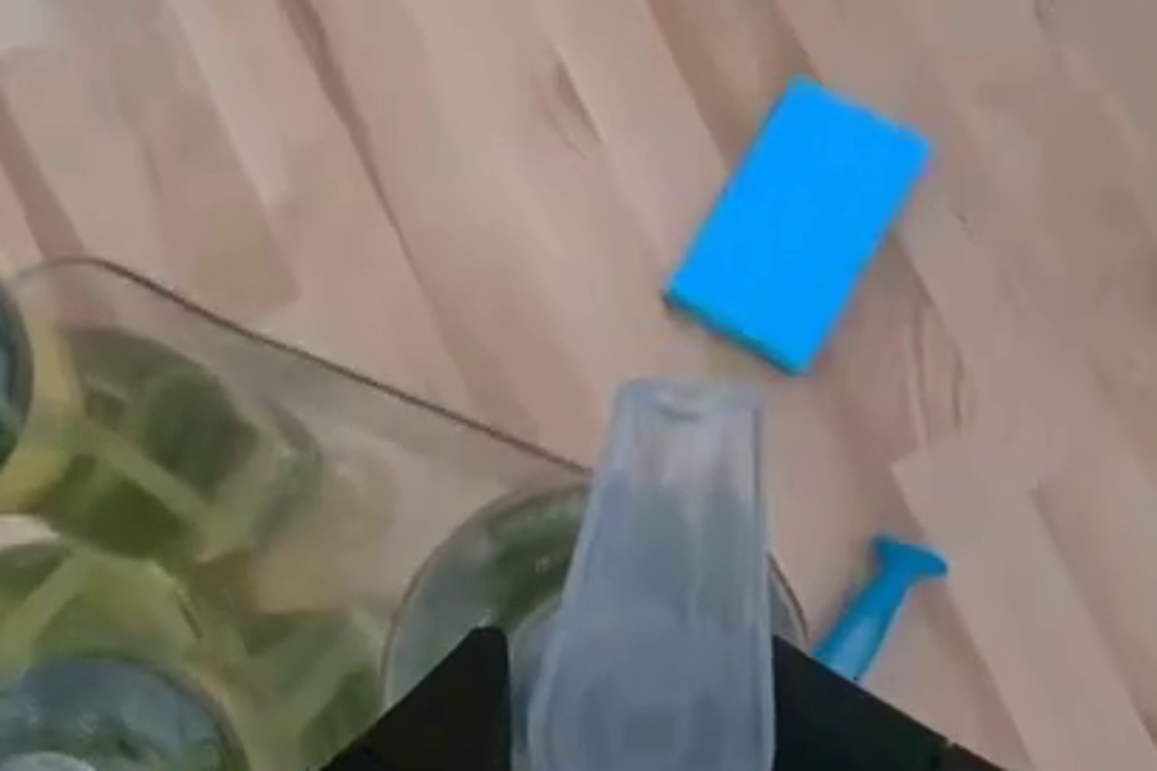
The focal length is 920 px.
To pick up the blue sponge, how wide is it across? 6.1 cm
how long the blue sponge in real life 10.3 cm
